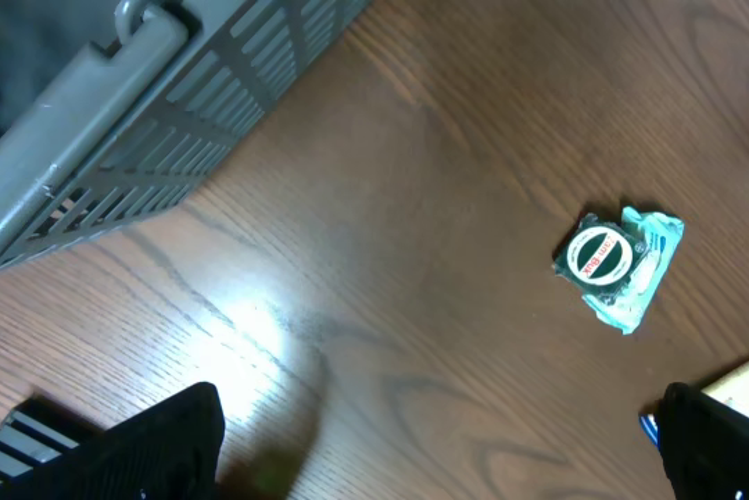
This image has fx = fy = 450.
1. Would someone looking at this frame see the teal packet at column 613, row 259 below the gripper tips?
no
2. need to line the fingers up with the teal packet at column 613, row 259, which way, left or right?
right
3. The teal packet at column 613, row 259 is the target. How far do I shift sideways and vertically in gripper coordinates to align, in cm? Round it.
right 16, then down 12
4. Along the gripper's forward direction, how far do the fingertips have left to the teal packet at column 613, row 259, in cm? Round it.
30
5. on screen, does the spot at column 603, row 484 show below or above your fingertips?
below
